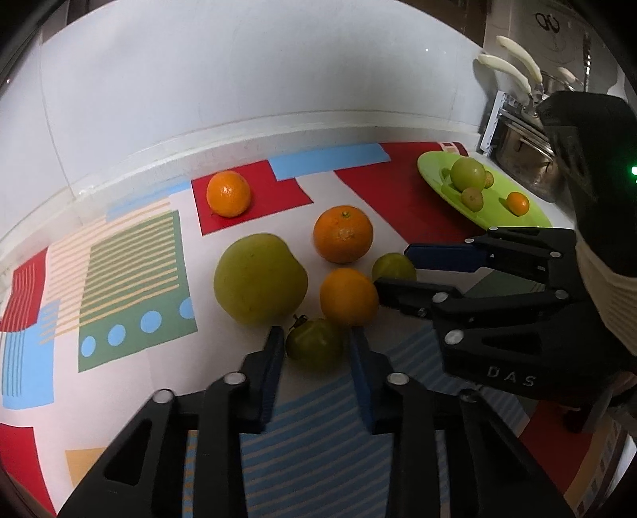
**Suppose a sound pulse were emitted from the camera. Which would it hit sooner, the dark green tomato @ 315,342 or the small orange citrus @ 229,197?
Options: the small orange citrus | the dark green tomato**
the dark green tomato

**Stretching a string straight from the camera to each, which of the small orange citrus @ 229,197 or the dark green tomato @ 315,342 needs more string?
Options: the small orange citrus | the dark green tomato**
the small orange citrus

